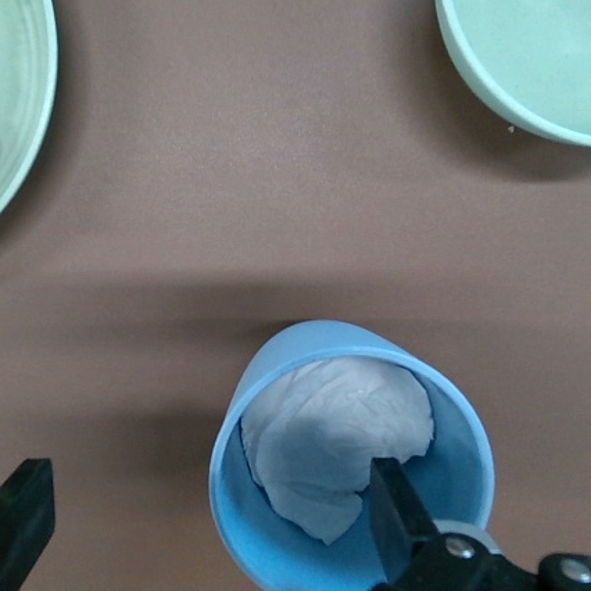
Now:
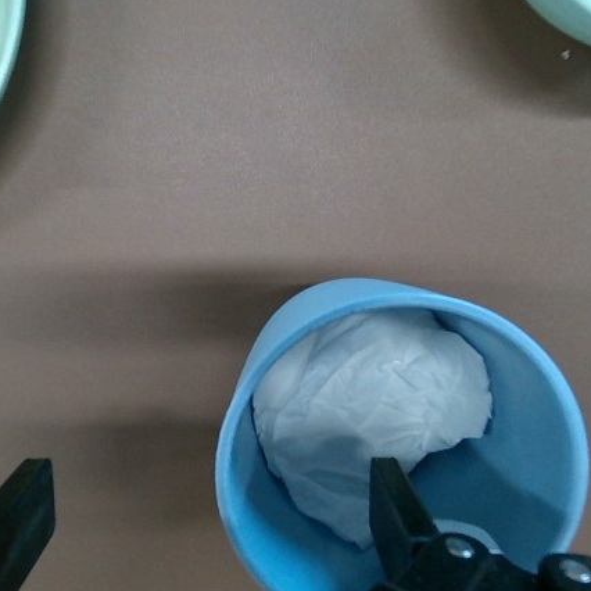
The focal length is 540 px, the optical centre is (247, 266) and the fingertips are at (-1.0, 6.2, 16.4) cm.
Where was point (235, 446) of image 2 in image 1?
[225, 459]
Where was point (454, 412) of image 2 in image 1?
[406, 434]
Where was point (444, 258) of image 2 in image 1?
[408, 300]
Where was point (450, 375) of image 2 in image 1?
[403, 403]
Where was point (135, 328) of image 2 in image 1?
[141, 345]
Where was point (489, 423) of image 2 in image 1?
[431, 444]
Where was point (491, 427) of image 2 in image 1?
[432, 447]
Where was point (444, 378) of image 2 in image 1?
[399, 405]
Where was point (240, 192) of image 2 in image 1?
[234, 240]
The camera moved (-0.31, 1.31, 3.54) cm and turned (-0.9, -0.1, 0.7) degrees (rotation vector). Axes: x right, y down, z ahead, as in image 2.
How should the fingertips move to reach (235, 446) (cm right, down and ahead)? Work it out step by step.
In image 1: (225, 459)
Lens distortion: small
Without the rotation = (225, 459) rotated by (0.9, 0.1, -0.7) degrees = (228, 450)
Shift in x = 228 - 235 = -7 px, too small to triangulate
Estimated depth ≈ 13.1 cm
Right of the camera = (x - centre x) · depth / focal length = (235 - 247) · 13.1 / 540 = -0.3 cm
Down from the camera = (y - centre y) · depth / focal length = (446 - 266) · 13.1 / 540 = 4.4 cm
From the fingertips = (right, down, depth) - fingertips = (-0.3, 4.4, 13.1) - (-1.0, 6.2, 16.4) = (0.7, -1.8, -3.3) cm
Between the fingers? no
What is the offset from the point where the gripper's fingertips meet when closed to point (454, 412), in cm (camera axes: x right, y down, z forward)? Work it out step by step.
In image 1: (406, 434)
Lens distortion: small
Without the rotation = (406, 434) rotated by (0.9, 0.1, -0.7) degrees = (408, 423)
Shift in x = 408 - 454 = -46 px
Pixels from centre = 408 - 247 = 161 px
Depth = (focal length · move right - pixels from centre · move ahead) / shift = (540 · (-0.31) - 161 · 3.54) / (-46) = (-167.4 - 569.94) / (-46) = -737.34 / (-46) = 16.0 cm
Right of the camera = (x - centre x) · depth / focal length = (454 - 247) · 16.0 / 540 = 6.1 cm
Down from the camera = (y - centre y) · depth / focal length = (412 - 266) · 16.0 / 540 = 4.3 cm
From the fingertips = (right, down, depth) - fingertips = (6.1, 4.3, 16.0) - (-1.0, 6.2, 16.4) = (7.1, -1.9, -0.4) cm
Between the fingers? no
